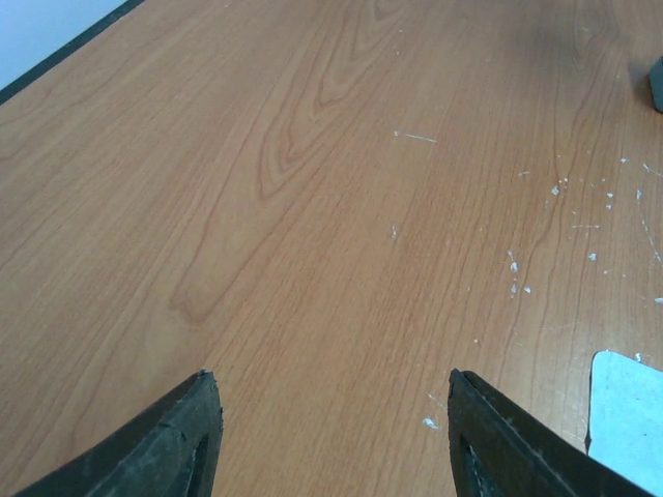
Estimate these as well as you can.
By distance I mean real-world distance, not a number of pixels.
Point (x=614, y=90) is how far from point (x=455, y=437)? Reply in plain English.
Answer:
The estimated distance from point (x=614, y=90) to point (x=455, y=437) is 413 millimetres.
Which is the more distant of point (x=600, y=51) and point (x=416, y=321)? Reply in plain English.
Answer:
When point (x=600, y=51) and point (x=416, y=321) are compared by camera distance, the farther is point (x=600, y=51).
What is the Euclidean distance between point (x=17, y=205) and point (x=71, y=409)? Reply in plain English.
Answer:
Straight-line distance, point (x=17, y=205) to point (x=71, y=409): 133 millimetres.
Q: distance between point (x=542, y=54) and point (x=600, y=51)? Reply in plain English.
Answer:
A string stretched from point (x=542, y=54) to point (x=600, y=51) would measure 67 millimetres.
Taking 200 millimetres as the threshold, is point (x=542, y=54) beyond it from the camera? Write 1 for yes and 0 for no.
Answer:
1
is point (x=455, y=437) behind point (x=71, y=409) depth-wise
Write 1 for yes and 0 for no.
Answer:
0
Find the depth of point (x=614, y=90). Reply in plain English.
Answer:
From the viewpoint of this photo, point (x=614, y=90) is 368 millimetres away.
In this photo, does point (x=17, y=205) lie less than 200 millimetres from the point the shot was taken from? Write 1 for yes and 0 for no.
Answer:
0
